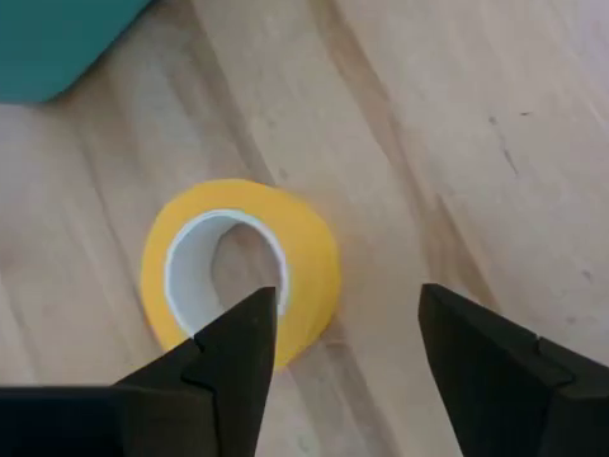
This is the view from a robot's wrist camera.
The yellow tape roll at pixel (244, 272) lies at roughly 14.7 centimeters from the camera.
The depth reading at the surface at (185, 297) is 13.5 centimeters.
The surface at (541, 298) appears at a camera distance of 11.8 centimeters.
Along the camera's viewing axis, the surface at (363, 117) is 13.6 centimeters out.
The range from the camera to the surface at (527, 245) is 12.0 centimeters.
